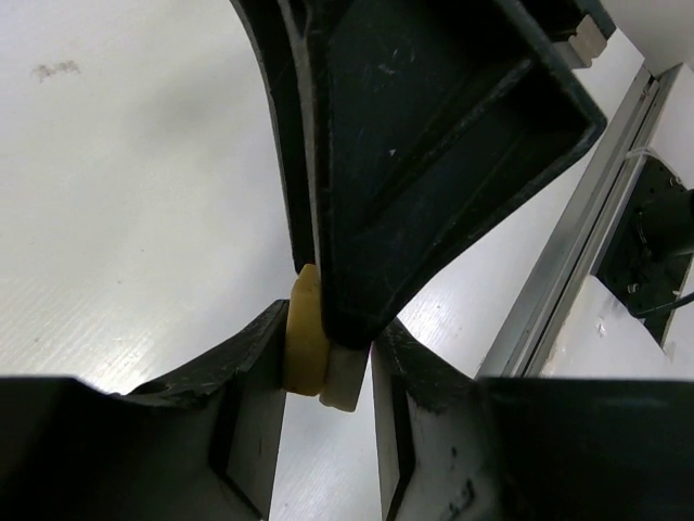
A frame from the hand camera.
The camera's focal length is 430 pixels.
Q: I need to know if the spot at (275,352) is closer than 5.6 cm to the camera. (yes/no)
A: No
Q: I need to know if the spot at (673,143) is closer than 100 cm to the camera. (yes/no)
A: Yes
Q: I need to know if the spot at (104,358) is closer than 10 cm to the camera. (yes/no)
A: No
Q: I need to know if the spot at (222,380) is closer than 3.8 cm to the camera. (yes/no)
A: No
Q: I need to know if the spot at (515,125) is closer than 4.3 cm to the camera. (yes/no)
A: No
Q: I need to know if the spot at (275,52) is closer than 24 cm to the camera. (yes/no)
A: Yes
